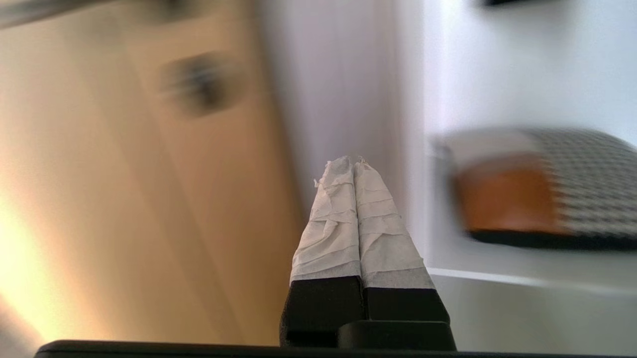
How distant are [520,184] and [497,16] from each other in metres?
0.399

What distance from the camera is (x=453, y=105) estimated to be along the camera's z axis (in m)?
0.842

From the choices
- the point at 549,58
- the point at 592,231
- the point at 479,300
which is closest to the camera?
the point at 592,231

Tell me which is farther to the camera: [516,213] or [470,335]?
[470,335]

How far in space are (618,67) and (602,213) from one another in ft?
1.272

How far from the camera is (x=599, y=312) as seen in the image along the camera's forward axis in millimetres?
911

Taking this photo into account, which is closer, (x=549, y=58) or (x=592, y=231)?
(x=592, y=231)

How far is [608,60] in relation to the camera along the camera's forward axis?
68.9 cm

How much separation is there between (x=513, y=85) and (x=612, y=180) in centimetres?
31.6

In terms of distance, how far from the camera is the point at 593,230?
52.1cm

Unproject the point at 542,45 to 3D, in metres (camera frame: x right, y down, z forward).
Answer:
(0.495, -0.305, 0.713)

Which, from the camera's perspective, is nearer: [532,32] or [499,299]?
[532,32]

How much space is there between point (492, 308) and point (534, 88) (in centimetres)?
62.9

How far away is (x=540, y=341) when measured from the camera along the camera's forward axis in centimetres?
86.7

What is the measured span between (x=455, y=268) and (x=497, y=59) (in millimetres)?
504

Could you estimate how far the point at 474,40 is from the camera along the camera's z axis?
752 mm

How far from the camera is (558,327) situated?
89.2cm

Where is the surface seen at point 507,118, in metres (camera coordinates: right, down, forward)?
(0.476, -0.165, 0.812)

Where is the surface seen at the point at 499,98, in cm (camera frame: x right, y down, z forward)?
(44.5, -21.0, 79.6)

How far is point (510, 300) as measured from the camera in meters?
0.976

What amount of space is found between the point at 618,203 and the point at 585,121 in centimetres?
34.0

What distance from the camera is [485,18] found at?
722 millimetres

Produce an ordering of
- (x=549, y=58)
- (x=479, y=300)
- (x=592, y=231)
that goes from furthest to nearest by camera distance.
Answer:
(x=479, y=300), (x=549, y=58), (x=592, y=231)
